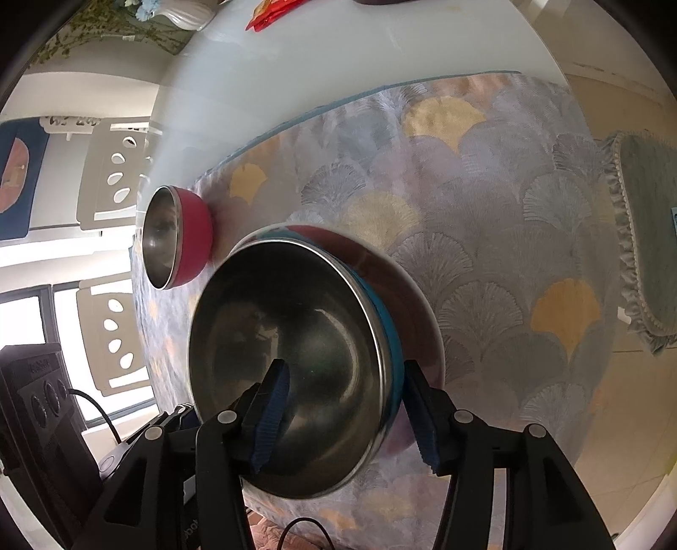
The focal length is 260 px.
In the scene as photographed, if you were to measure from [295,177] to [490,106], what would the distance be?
16.7cm

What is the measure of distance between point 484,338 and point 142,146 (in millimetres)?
843

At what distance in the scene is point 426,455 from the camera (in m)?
0.073

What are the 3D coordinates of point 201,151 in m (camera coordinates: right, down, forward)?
(-0.209, -0.220, 0.308)

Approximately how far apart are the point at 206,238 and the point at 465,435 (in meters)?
0.280

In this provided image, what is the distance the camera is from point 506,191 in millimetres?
129

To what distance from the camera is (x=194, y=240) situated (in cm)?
23.3

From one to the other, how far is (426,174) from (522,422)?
0.184 metres

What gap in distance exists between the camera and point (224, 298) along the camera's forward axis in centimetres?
14.6

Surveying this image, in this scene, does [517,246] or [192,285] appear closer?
[517,246]

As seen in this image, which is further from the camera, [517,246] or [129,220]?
[129,220]

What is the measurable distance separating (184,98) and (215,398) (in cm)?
56.8

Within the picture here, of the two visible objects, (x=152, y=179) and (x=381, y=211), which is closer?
(x=381, y=211)

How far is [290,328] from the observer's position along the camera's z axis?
6.08 inches

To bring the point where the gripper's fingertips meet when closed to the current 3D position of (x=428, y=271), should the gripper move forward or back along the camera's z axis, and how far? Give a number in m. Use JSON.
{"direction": "forward", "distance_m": 0.031}

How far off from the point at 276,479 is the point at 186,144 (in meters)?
0.480

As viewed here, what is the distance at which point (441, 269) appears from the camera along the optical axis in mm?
156

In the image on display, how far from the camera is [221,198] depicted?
25.5cm

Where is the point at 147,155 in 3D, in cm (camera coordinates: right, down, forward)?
(-48.7, -35.9, 45.1)

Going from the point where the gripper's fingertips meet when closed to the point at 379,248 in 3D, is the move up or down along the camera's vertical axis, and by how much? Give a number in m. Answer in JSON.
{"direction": "up", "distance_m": 0.070}

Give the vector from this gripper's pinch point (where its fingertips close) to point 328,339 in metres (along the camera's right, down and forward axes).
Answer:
(-0.008, -0.013, 0.017)

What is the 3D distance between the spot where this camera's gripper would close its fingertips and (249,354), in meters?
0.065

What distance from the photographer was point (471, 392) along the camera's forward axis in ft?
0.503

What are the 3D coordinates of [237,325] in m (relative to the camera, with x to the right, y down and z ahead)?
(-0.064, 0.017, 0.154)

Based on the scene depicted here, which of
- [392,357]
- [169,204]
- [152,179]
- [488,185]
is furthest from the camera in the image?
[152,179]

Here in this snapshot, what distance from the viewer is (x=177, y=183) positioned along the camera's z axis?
35.0cm

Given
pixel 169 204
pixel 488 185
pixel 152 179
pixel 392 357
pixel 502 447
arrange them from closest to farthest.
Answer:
pixel 502 447, pixel 392 357, pixel 488 185, pixel 169 204, pixel 152 179
